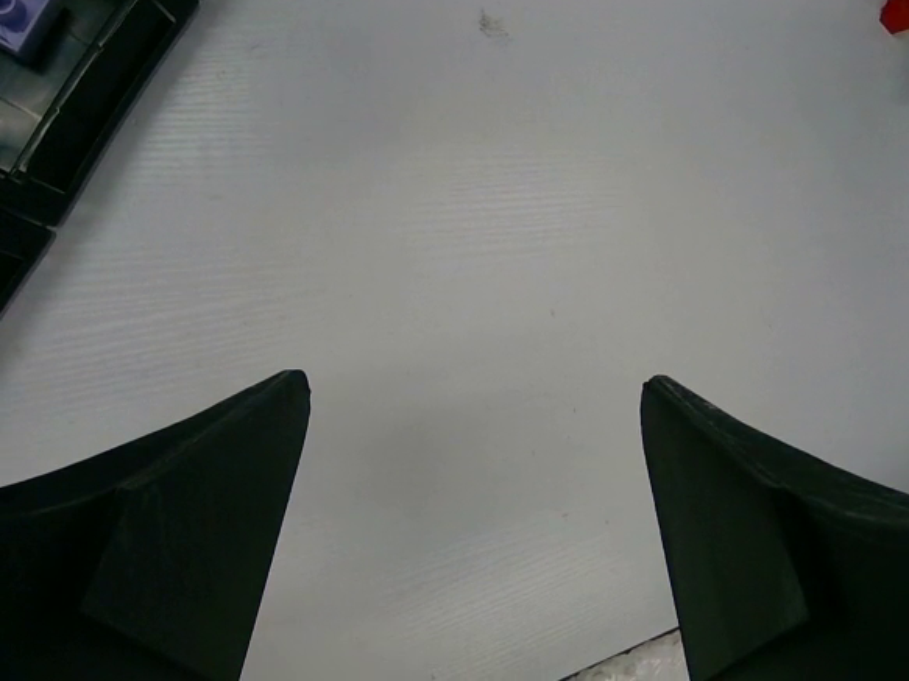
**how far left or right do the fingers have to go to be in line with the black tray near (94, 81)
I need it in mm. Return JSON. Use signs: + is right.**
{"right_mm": -162}

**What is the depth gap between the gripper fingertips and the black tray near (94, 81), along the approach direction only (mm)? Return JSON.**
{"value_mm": 154}

